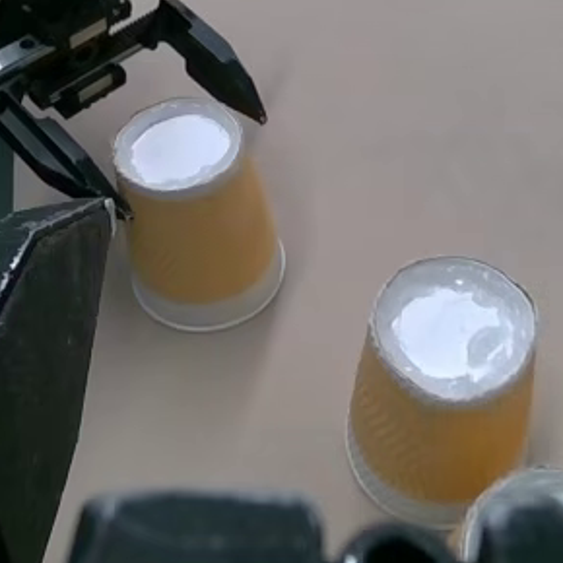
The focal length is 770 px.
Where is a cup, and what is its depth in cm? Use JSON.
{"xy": [204, 241], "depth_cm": 30.7}
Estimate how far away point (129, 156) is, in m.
0.299
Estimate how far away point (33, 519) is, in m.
0.071
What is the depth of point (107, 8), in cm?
33.7
